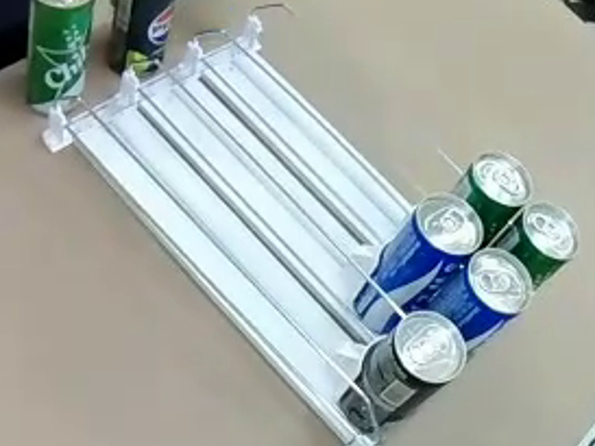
distance camera the spot at pixel (245, 290)
Measure in meters. A rough figure will do. Answer: It's roughly 0.63 m from the lens.
Where along the depth axis is the spot at pixel (293, 327), counting from the camera, in meters? A rough figure will do. Answer: Close to 0.62 m.
Not the pixel distance, the real one: how far is the spot at pixel (295, 157) from the spot at pixel (181, 238), in meters? A rough figure will do. Answer: Estimated: 0.14 m.
How far is the spot at pixel (245, 290) away from the spot at pixel (380, 270), in meters? A rough figure will do. Answer: Around 0.11 m, point to point.
Tell me how far into the scene the spot at pixel (295, 157) sits, measured from the camera. Measure in meters. A rough figure will do. Answer: Estimated at 0.72 m.
